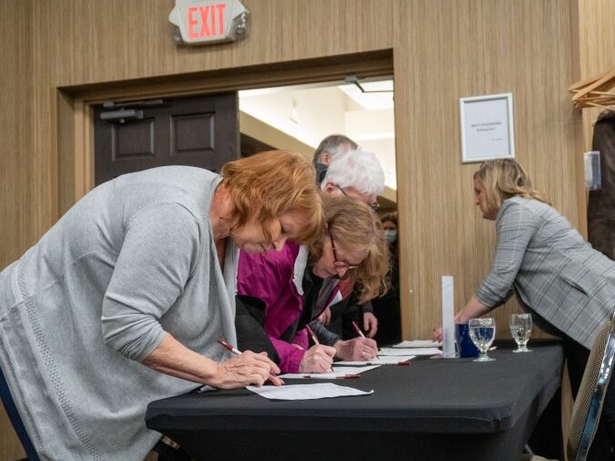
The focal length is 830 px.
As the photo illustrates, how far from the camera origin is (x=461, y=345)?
2.51 meters

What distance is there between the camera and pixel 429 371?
2.02m

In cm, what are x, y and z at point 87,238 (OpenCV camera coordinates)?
(-44, 2, 169)

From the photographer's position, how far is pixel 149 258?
1.53 metres

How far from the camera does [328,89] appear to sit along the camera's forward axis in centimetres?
831

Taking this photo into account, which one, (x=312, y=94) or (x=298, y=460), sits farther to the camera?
(x=312, y=94)

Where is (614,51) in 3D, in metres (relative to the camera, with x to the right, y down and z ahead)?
(1.61, -0.94, 4.33)

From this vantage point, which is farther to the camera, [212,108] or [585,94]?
[212,108]

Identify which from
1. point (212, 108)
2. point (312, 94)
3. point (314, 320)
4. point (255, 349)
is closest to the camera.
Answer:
point (255, 349)

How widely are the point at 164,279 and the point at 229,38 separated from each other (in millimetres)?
2655

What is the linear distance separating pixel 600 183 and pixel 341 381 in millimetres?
2288

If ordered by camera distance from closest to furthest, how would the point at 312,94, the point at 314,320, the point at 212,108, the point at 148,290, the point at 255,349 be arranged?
1. the point at 148,290
2. the point at 255,349
3. the point at 314,320
4. the point at 212,108
5. the point at 312,94

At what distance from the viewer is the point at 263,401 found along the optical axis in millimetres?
1470

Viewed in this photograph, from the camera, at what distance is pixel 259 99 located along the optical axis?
6474 mm

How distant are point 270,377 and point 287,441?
30cm

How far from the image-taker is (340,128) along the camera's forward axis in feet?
28.5

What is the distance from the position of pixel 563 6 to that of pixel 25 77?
8.74 ft

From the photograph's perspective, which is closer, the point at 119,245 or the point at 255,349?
the point at 119,245

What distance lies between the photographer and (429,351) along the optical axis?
8.99 feet

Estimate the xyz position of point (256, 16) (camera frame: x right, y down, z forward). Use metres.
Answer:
(-0.25, -1.02, 4.00)

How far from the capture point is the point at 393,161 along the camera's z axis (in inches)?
356

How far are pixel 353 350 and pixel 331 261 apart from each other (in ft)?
1.26

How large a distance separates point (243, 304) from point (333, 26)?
6.85 ft
